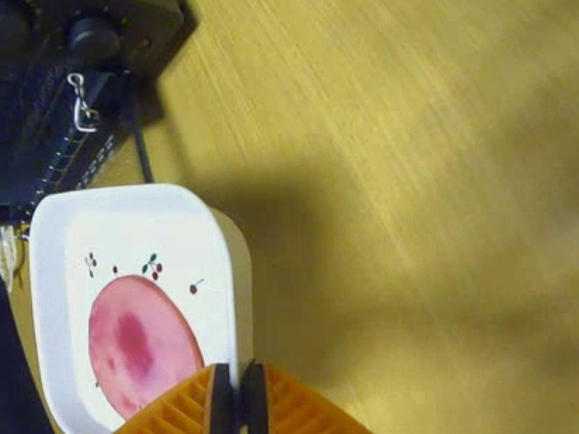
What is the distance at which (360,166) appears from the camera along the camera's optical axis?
0.230 m

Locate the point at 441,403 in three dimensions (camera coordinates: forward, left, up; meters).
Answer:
(0.203, -0.079, -0.110)

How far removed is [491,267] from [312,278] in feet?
0.333

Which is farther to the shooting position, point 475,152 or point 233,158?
point 233,158

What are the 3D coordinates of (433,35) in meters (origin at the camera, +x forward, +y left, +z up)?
(0.200, -0.074, 0.101)

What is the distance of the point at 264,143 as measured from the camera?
0.274 metres

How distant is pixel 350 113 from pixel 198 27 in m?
0.152

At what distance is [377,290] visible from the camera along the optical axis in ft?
0.746

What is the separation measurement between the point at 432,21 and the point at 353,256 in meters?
0.144

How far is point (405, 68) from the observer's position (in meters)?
0.212

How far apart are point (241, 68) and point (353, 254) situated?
0.510 feet

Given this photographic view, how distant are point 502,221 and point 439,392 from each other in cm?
10.2

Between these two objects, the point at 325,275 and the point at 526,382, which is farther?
the point at 325,275

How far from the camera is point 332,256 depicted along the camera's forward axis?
0.802ft

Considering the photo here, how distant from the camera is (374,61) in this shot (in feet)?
0.731

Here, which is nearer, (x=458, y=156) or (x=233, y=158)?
(x=458, y=156)

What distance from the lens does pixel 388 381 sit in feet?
0.734

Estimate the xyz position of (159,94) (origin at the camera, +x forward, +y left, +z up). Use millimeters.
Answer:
(335, 102, 110)

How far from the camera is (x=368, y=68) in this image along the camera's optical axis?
0.226 metres

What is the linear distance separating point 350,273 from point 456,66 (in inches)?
5.17

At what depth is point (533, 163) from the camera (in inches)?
6.82
